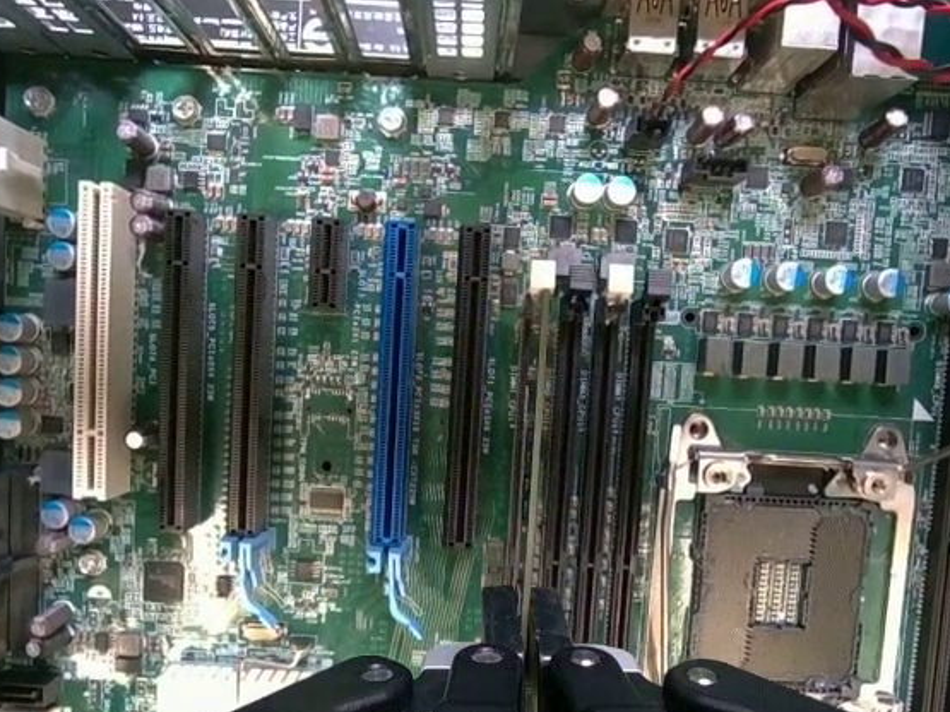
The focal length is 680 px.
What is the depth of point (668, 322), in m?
0.193
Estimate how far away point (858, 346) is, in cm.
18.8
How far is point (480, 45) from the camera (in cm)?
16.9
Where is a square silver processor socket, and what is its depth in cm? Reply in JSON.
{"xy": [776, 589], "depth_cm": 19.9}
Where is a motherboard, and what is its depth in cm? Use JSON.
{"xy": [315, 462], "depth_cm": 19.6}
